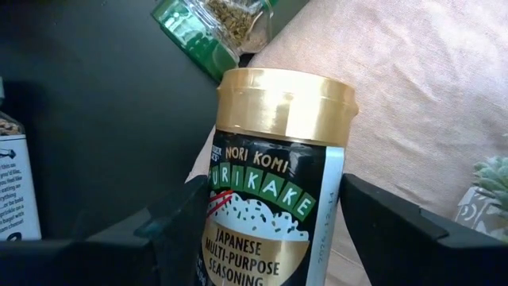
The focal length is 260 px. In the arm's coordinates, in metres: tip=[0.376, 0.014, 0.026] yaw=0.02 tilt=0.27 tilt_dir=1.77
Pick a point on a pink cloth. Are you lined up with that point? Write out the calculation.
Pink cloth: pixel (413, 103)
Going straight down, the gripper lands at: (278, 186)
Gap right in the image ≈ 0.069 m
Gap up in the image ≈ 0.037 m
Image right, in the arm's axes = (cos(yaw), sin(yaw)) = (cos(0.02), sin(0.02)) = (1.000, 0.020)
Image up, in the arm's axes = (-sin(yaw), cos(yaw)) = (-0.020, 1.000)
Move = gap right * image right + gap up * image up = 0.069 * (1.000, 0.020) + 0.037 * (-0.020, 1.000) = (0.068, 0.038) m
New position = tip + move = (0.376, 0.014) + (0.068, 0.038) = (0.444, 0.052) m
Distance to move = sqrt(0.068^2 + 0.038^2) = 0.078 m
Lined up (within 0.02 m)? 0.078 >= 0.02, so no
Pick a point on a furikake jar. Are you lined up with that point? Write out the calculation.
Furikake jar: pixel (273, 191)
Going straight down, the gripper lands at: (278, 186)
Gap right in the image ≈ -0.003 m
Gap up in the image ≈ 0.006 m
Image right, in the arm's axes = (cos(yaw), sin(yaw)) = (cos(0.02), sin(0.02)) = (1.000, 0.020)
Image up, in the arm's axes = (-sin(yaw), cos(yaw)) = (-0.020, 1.000)
Move = gap right * image right + gap up * image up = -0.003 * (1.000, 0.020) + 0.006 * (-0.020, 1.000) = (-0.003, 0.006) m
New position = tip + move = (0.376, 0.014) + (-0.003, 0.006) = (0.373, 0.020) m
Distance to move = sqrt((-0.003)^2 + 0.006^2) = 0.007 m
Lined up (within 0.02 m)? 0.007 < 0.02, so yes
